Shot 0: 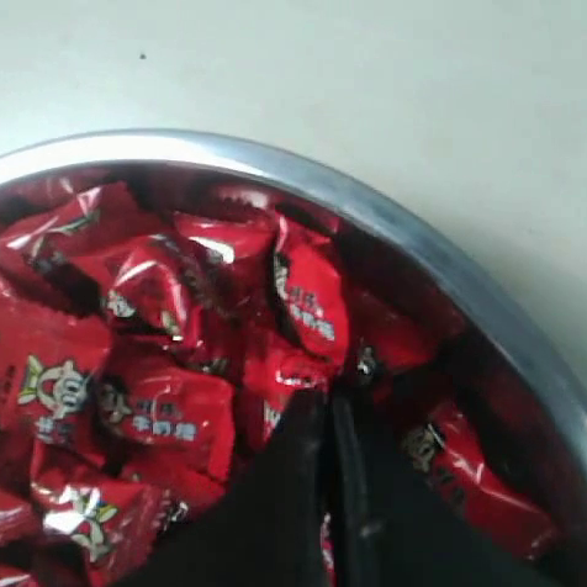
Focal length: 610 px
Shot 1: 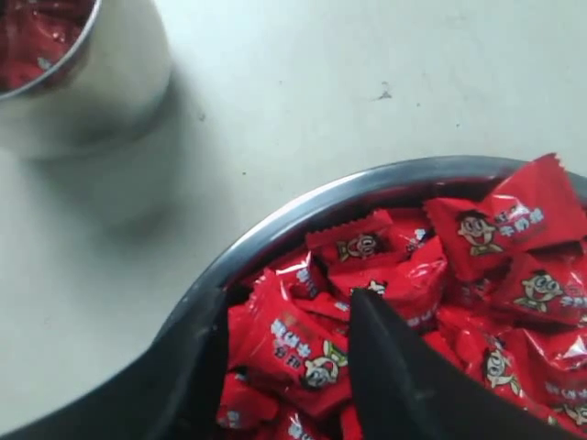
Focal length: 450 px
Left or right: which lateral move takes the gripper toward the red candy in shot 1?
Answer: right
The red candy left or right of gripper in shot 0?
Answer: right
